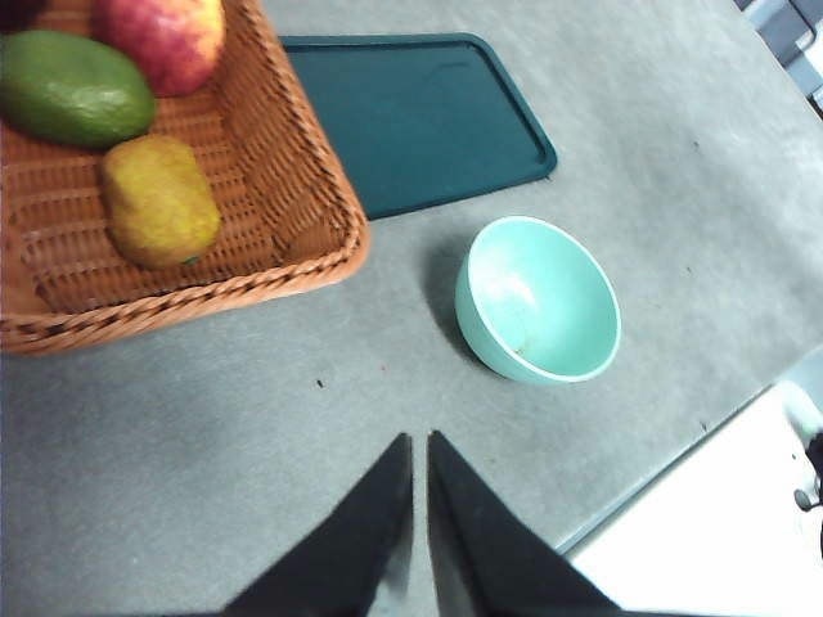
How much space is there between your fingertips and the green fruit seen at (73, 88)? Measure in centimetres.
28.1 cm.
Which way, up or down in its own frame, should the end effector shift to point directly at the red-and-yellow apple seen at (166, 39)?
Up.
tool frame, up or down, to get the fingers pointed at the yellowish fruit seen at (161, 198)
Up.
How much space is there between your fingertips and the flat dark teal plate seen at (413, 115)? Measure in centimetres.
40.4 cm.
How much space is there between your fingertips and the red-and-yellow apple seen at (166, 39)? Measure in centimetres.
30.1 cm.
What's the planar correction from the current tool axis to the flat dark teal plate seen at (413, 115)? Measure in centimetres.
Left 0.8 cm and up 5.3 cm.
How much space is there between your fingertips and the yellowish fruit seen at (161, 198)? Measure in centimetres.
23.0 cm.
